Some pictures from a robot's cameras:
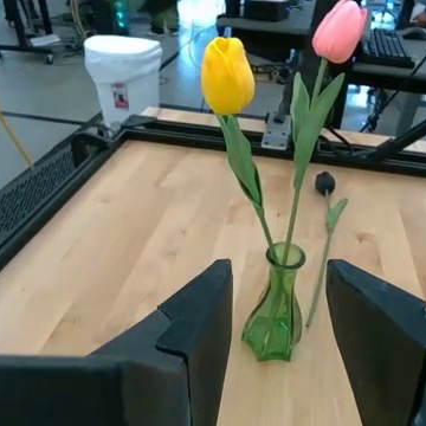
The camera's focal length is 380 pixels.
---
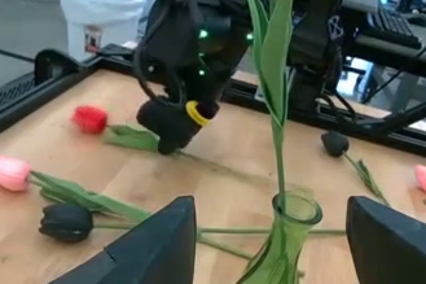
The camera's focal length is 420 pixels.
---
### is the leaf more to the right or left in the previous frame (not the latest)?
right

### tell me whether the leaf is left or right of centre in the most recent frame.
left

